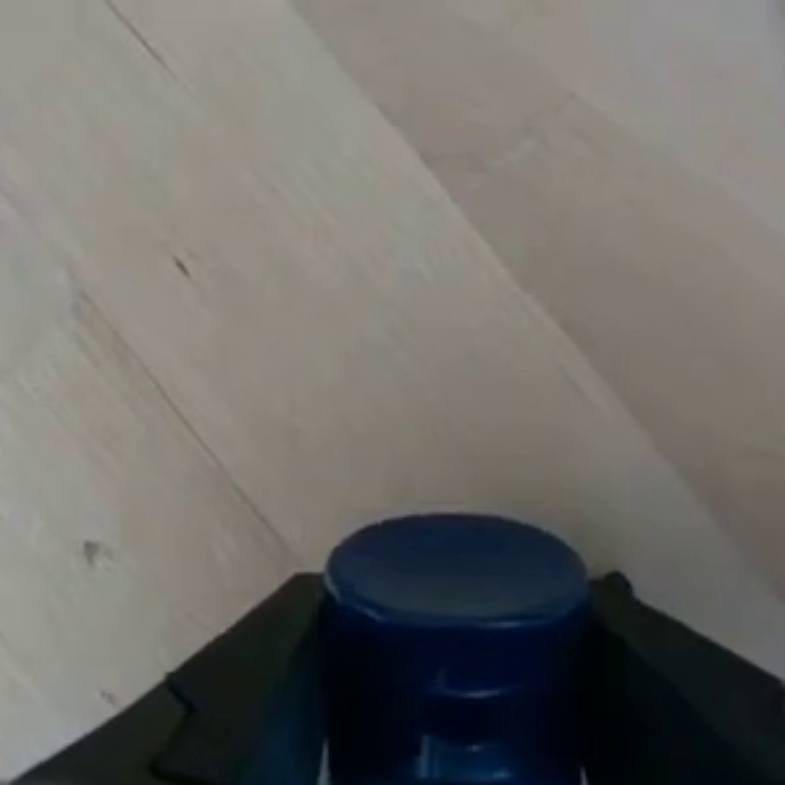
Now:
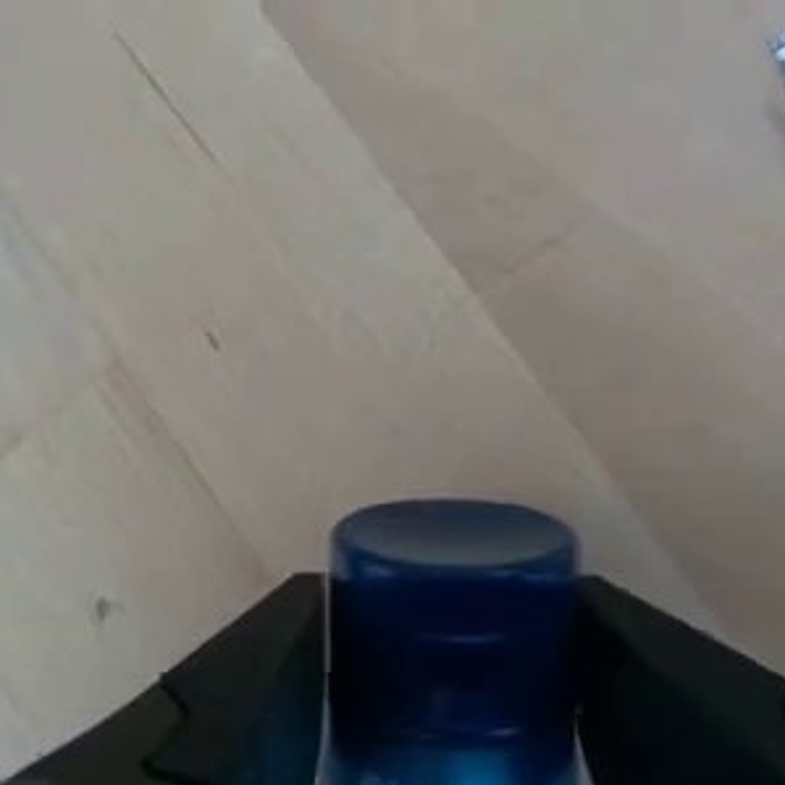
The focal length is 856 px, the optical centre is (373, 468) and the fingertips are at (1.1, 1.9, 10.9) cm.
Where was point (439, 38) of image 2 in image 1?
out of view
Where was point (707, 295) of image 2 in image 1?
[700, 178]
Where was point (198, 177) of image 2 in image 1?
[154, 91]
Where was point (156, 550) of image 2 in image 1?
[140, 489]
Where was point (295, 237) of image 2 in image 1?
[260, 149]
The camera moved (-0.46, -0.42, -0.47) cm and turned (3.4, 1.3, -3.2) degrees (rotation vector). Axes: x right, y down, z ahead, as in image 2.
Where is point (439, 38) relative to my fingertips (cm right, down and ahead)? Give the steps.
Same point in image 1: out of view, so can't triangulate
Depth ≈ 11.2 cm
Right of the camera = (x - centre x) * depth / focal length = (439 - 373) * 11.2 / 856 = 0.9 cm
Down from the camera = (y - centre y) * depth / focal length = (38 - 468) * 11.2 / 856 = -5.6 cm
Offset = (right, down, depth) - fingertips = (0.9, -5.6, 11.2) - (1.1, 1.9, 10.9) = (-0.2, -7.5, 0.3) cm
Between the fingers? no
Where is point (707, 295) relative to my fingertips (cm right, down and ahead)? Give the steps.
Same point in image 1: (700, 178)
Lens distortion: small
Corrected for the turn = (700, 178) rotated by (-3.4, -1.3, 3.2) degrees = (686, 253)
Parallax in y = 253 - 295 = -42 px
Pixels from centre = 253 - 468 = -215 px
Depth = (focal length * move down - pixels from centre * move ahead) / parallax = (856 * (-0.42) - (-215) * (-0.47)) / (-42) = (-359.52 - 101.05) / (-42) = -460.57 / (-42) = 11.0 cm
Right of the camera = (x - centre x) * depth / focal length = (707 - 373) * 11.0 / 856 = 4.3 cm
Down from the camera = (y - centre y) * depth / focal length = (295 - 468) * 11.0 / 856 = -2.2 cm
Offset = (right, down, depth) - fingertips = (4.3, -2.2, 11.0) - (1.1, 1.9, 10.9) = (3.2, -4.1, 0.1) cm
Between the fingers? no
